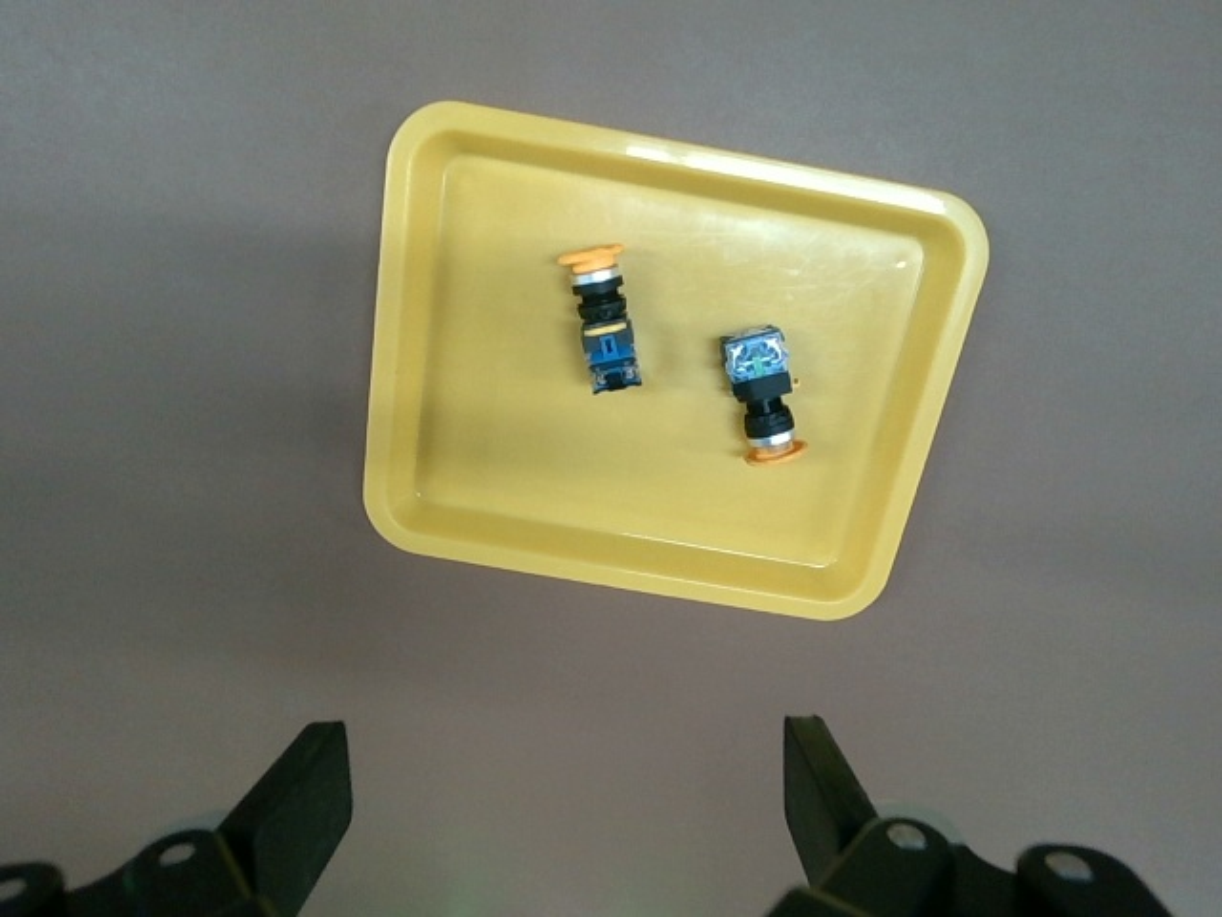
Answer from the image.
[request] Width of the yellow tray please. (in cm) Round it.
[reply] approx. 33 centimetres
[request] I'd like to know which is nearer the camera: the yellow tray or the yellow-orange cap @ <592, 258>.
[reply] the yellow-orange cap
[request] Quick check: how far is the yellow tray @ <499, 467> from the yellow-orange cap @ <592, 258>? (in cm) Round it.
[reply] approx. 15 centimetres
